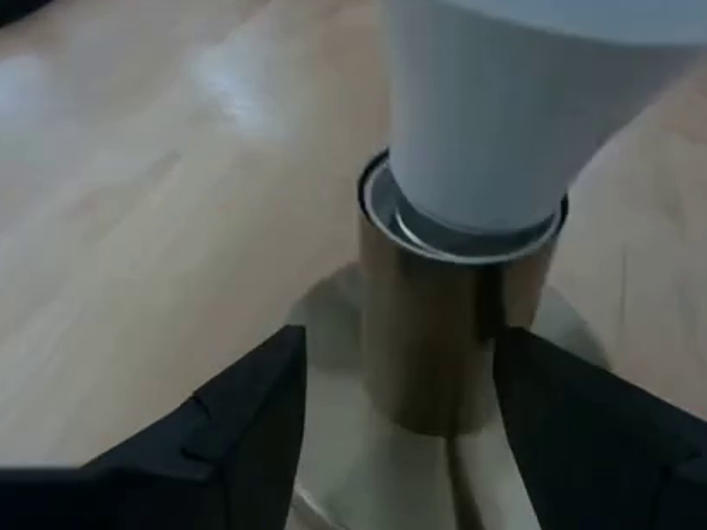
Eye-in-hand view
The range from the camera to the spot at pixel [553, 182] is 8.6 centimetres.
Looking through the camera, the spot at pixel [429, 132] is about 8.3 centimetres away.
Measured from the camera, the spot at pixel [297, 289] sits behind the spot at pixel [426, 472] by 6.0 centimetres.
